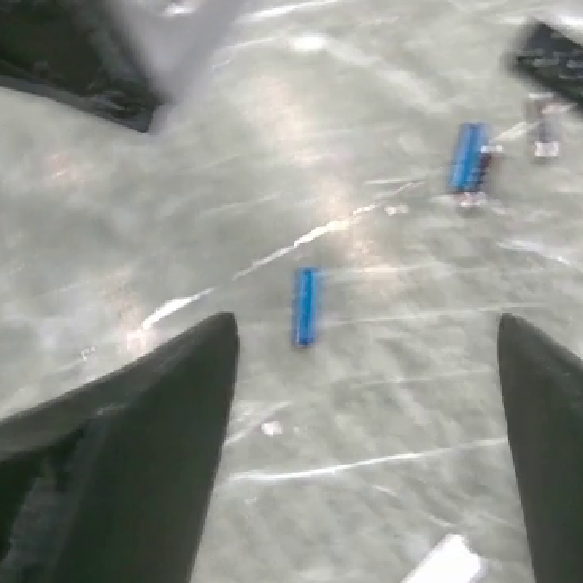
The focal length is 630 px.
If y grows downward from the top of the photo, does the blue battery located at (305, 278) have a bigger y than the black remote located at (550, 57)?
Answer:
Yes.
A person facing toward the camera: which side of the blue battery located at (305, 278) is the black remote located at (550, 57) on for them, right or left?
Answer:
Left.
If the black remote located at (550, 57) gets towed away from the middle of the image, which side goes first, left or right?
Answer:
Right.
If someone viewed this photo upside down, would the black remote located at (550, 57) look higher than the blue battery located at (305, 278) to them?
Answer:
No.
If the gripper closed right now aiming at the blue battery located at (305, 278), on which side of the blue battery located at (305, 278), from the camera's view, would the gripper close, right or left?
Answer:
Right.
